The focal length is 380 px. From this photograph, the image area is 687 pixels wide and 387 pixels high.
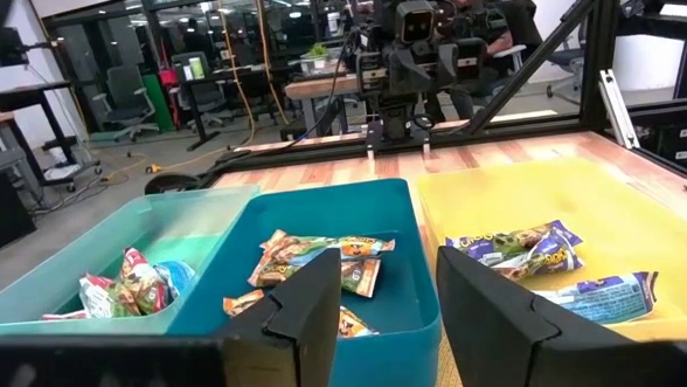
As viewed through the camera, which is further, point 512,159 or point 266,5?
point 266,5

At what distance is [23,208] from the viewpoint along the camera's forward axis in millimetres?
2976

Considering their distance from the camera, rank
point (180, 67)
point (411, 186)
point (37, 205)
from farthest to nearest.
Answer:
point (180, 67), point (37, 205), point (411, 186)

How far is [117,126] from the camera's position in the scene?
4.70 meters

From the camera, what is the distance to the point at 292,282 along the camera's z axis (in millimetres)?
81

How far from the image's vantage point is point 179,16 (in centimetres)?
414.5

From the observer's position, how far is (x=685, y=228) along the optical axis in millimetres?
272

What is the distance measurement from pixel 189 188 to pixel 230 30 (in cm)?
393.8

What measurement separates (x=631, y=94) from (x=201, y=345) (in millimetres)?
3705

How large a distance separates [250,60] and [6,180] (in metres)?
2.40

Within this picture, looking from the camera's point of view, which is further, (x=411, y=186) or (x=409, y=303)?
(x=411, y=186)

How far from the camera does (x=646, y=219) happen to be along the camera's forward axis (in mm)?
311

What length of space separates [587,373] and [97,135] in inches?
216.40

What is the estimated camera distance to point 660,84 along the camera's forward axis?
274.7 centimetres

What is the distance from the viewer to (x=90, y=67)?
4450 mm

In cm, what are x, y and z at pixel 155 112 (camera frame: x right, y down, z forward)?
(-223.2, -96.0, 458.9)

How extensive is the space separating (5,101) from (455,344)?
174.68 inches

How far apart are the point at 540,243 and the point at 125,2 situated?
16.914 feet

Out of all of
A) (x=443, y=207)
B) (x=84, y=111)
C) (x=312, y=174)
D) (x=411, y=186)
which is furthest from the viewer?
(x=84, y=111)

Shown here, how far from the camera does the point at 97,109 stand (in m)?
4.54

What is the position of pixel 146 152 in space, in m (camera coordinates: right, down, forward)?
(-2.314, -0.480, 4.526)

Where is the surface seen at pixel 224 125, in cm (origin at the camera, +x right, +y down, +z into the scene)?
(-143.6, -82.2, 466.1)

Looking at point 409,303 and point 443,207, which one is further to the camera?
point 443,207
